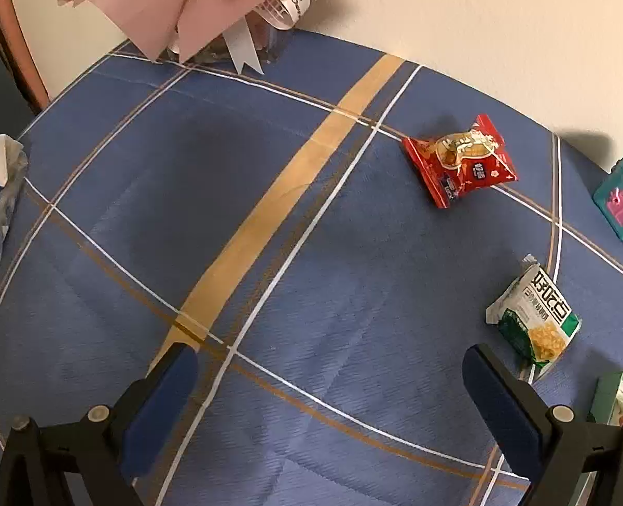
How far into the scene is the spot at 440,10, counting from the camera?
1. 264 mm
2. 931 mm
3. 495 mm
4. 1749 mm

1. 264 mm

Which is closer to the camera if you compare the spot at 305,298 and the spot at 270,176?
1. the spot at 270,176
2. the spot at 305,298

2. the spot at 305,298

Which is more close to camera, the spot at 212,334 or the spot at 409,169?
1. the spot at 212,334
2. the spot at 409,169

1. the spot at 212,334

Say how far the spot at 213,138 is from the spot at 212,334.
1. 115 mm
2. 76 mm
3. 262 mm
4. 173 mm

4. 173 mm

